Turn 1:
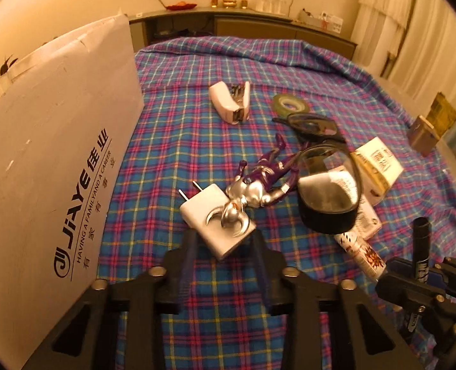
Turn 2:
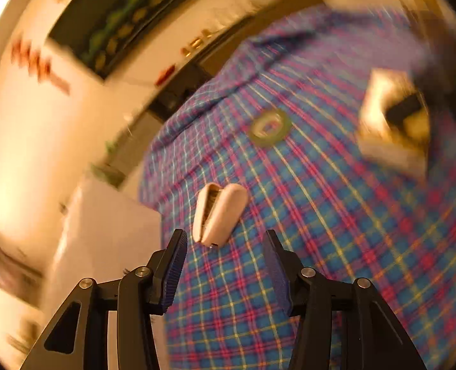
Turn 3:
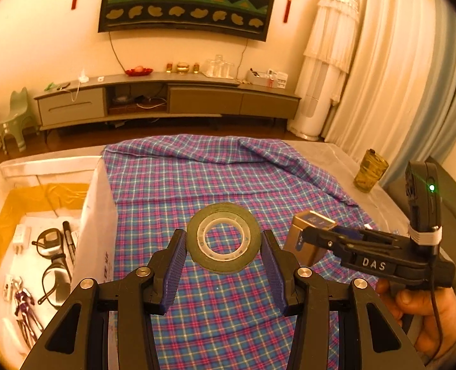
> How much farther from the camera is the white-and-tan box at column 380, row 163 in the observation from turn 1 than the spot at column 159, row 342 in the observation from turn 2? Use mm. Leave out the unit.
21
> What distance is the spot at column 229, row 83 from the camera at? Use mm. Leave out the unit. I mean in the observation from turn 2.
302
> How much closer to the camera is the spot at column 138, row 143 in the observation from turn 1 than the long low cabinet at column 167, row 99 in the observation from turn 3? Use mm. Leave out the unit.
1109
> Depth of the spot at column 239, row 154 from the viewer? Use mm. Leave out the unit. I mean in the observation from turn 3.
469
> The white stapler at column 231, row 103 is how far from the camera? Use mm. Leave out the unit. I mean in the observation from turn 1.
188
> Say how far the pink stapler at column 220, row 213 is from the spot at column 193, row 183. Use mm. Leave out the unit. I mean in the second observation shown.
100
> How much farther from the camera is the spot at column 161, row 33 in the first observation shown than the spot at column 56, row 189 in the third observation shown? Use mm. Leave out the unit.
873
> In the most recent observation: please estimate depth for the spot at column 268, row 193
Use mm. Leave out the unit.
409
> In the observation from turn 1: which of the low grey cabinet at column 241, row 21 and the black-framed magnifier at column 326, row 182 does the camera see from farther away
low grey cabinet
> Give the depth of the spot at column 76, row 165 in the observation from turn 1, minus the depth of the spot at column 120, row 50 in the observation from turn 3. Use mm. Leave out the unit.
-1049
